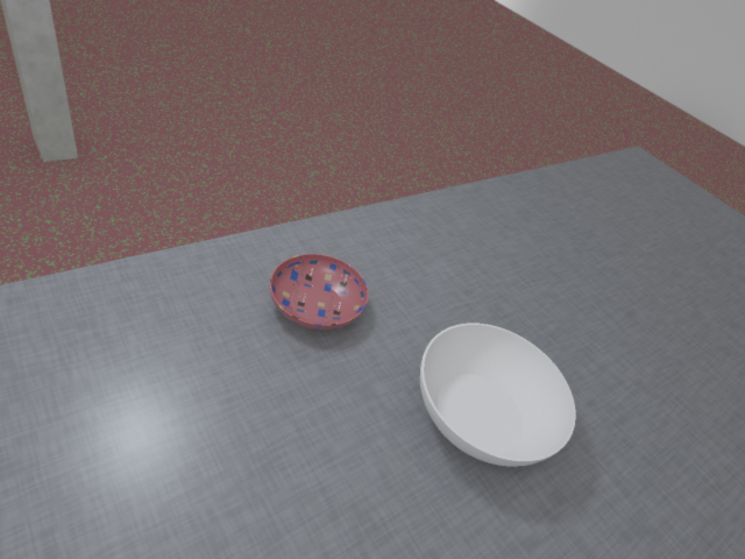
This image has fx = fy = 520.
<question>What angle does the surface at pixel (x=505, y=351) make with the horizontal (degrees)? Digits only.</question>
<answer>62</answer>
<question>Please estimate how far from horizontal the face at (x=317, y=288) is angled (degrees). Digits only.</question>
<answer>2</answer>
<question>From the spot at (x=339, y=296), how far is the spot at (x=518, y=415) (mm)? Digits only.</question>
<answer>324</answer>
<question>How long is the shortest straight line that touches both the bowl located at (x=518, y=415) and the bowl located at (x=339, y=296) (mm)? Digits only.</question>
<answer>115</answer>
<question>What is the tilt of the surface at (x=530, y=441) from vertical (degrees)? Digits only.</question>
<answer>44</answer>
